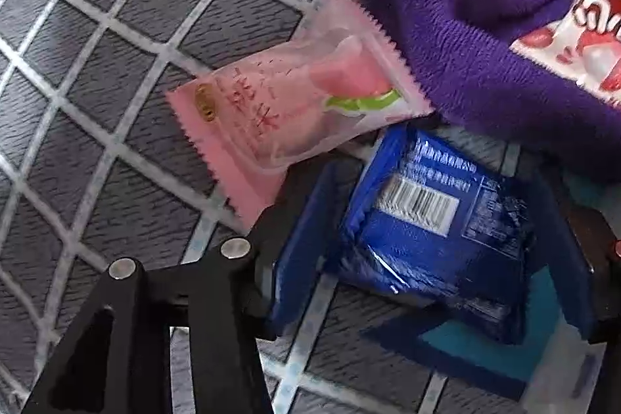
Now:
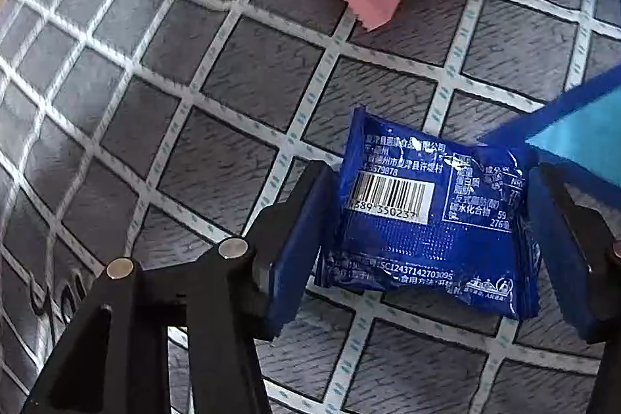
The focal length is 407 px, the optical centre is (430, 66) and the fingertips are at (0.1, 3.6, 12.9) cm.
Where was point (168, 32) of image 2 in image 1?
[50, 153]
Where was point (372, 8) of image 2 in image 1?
[248, 189]
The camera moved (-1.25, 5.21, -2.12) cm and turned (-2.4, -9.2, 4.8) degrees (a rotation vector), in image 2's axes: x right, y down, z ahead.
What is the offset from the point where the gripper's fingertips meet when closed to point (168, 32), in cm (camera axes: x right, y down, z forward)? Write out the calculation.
Match in image 1: (50, 153)
Lens distortion: too large to triangulate
Estimated depth ≈ 14.1 cm
Right of the camera ≈ -10.7 cm
Down from the camera ≈ -1.4 cm
From the fingertips = (right, down, depth) - fingertips = (-10.7, -1.4, 14.1) - (0.1, 3.6, 12.9) = (-10.8, -5.0, 1.2) cm
Would closing now pinch that exact spot? no
